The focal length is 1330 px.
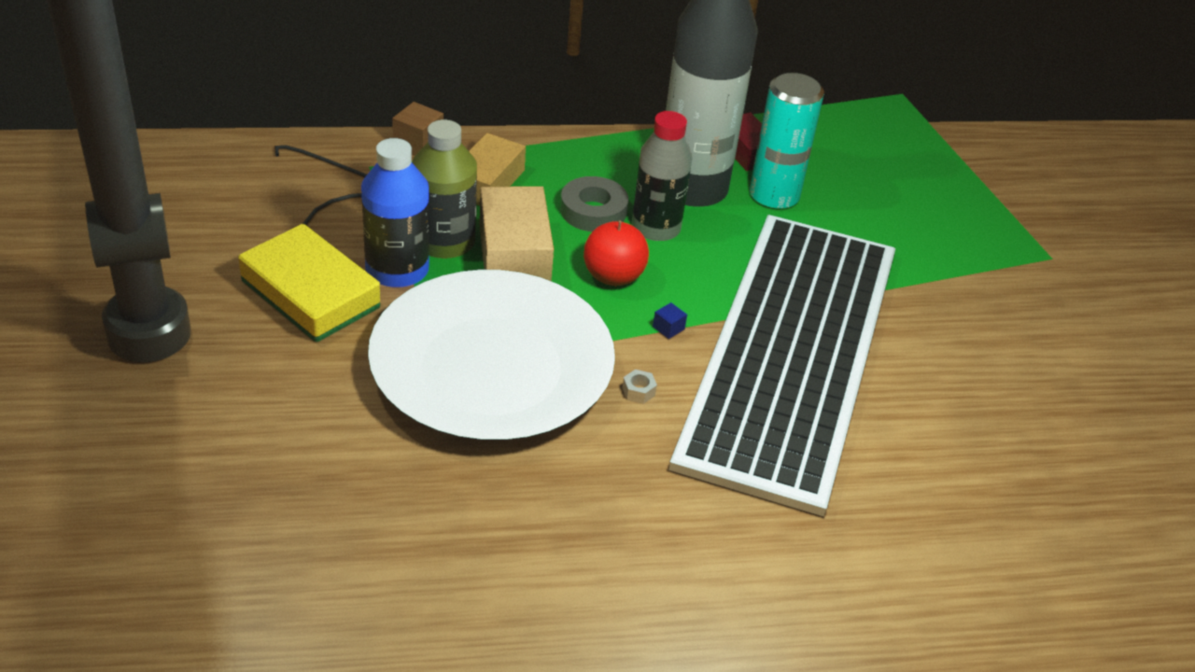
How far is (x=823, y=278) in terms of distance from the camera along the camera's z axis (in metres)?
1.268

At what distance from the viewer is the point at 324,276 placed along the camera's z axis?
119.2 cm

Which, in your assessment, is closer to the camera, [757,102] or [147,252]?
[147,252]

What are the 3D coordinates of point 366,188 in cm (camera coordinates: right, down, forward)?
(-20.4, -13.1, 118.0)

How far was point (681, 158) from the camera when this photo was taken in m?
1.259

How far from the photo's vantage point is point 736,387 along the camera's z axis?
1149 mm

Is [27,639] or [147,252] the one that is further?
[147,252]

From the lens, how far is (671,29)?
315.7 centimetres

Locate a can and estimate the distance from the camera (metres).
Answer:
(785, 140), 1.309 metres

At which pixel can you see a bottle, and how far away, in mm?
(448, 189), 1217 mm

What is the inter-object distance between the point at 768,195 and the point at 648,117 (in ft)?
5.096

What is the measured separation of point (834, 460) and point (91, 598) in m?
0.583

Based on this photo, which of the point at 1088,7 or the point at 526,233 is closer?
the point at 526,233

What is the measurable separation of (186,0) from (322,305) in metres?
2.170

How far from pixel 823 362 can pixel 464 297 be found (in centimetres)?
32.8

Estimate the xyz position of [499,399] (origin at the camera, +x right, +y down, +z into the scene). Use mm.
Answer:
(-84, 54, 1134)

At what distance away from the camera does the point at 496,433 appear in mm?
1082

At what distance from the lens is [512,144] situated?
136.3 centimetres

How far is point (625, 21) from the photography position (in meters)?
3.168
